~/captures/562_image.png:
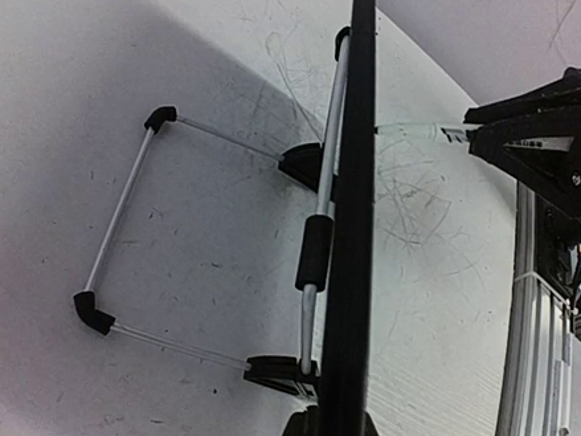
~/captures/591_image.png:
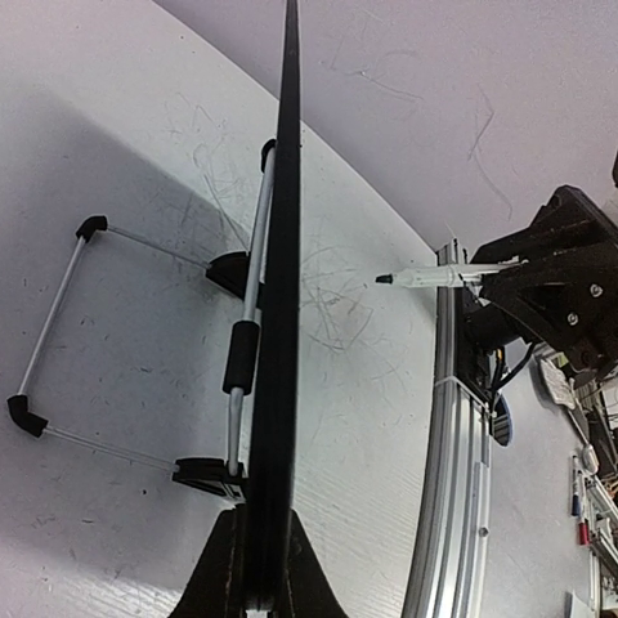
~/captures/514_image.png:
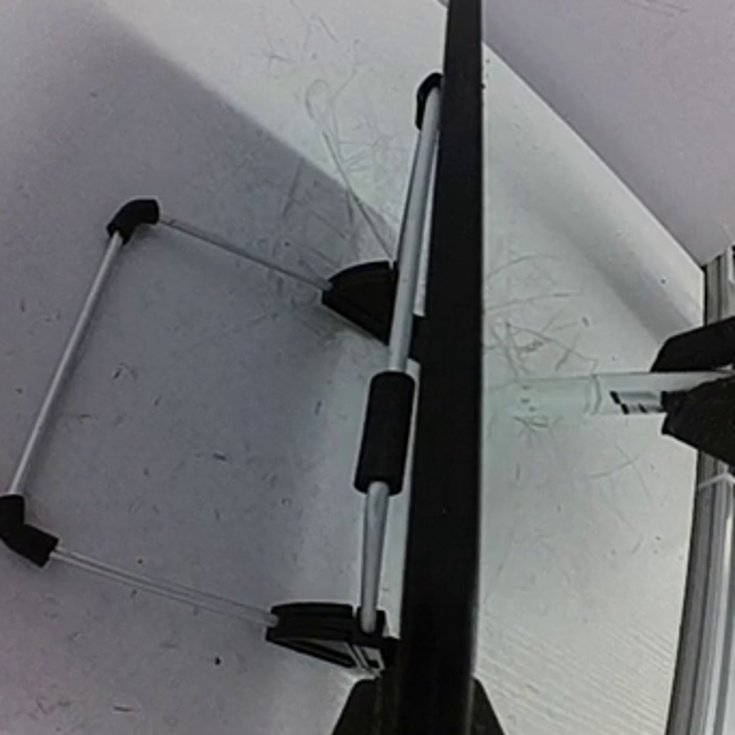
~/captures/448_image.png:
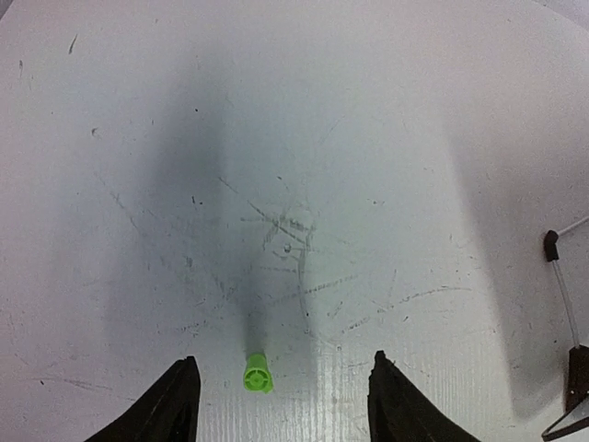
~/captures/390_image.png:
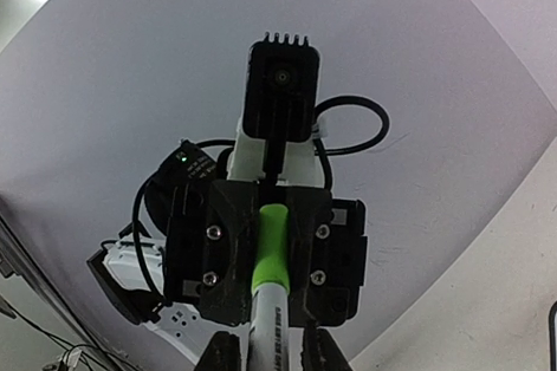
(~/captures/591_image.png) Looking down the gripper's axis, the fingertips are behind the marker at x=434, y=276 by 4.0 in.
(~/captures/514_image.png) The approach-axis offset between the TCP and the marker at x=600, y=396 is 3.2 in.
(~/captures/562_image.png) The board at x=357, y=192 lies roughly 2.2 in from the fingertips.
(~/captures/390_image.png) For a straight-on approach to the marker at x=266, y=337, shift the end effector 0.1 in to the left and 0.3 in up.
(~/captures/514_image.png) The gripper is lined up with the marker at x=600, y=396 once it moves 1.6 in to the right and 0.1 in up.
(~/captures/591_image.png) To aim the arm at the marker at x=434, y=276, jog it 2.9 in to the right and 0.8 in up.
